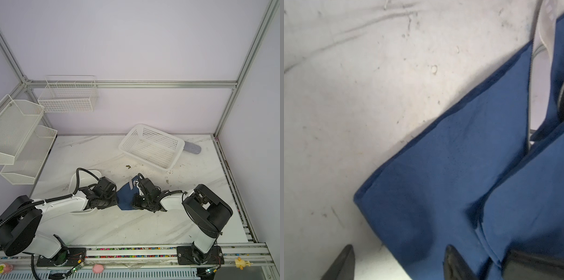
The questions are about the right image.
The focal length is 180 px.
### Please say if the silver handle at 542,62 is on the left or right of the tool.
right

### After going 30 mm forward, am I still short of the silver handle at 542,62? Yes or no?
yes

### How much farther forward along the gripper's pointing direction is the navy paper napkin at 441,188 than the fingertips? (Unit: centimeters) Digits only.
2.3

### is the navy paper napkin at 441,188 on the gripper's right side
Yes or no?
yes

